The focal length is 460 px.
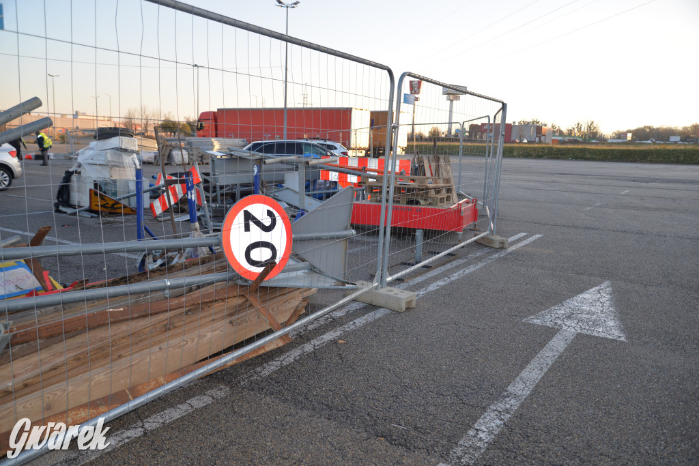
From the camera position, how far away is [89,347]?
9.31ft

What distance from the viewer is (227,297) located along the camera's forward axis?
136 inches

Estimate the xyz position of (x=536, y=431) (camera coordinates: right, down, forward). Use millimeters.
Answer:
(1131, 1203, 2812)

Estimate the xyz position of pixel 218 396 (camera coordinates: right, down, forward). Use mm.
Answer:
(-869, 1083, 3070)

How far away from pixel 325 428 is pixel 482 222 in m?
7.86

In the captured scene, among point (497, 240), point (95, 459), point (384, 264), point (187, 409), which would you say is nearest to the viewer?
point (95, 459)

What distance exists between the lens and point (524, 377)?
346 centimetres

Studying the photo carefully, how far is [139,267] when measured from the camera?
5.43m

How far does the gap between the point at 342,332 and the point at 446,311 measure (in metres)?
1.23

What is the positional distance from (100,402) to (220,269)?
64.6 inches

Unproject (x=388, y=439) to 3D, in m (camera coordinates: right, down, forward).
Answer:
(0.23, 1.20, 2.70)

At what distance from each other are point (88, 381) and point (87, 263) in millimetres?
4046

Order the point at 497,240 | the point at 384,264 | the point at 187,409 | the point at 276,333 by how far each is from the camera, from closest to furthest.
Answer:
1. the point at 187,409
2. the point at 276,333
3. the point at 384,264
4. the point at 497,240

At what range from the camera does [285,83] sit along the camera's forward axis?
128 inches

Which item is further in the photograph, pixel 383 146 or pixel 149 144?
pixel 383 146

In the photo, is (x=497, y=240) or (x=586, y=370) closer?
(x=586, y=370)

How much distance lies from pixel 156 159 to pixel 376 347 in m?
14.8

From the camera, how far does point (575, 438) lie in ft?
9.02

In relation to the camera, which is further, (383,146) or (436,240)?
(436,240)

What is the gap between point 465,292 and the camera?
5426mm

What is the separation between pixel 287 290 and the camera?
3848mm

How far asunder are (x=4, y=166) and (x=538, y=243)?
14.2 metres

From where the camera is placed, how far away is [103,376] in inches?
105
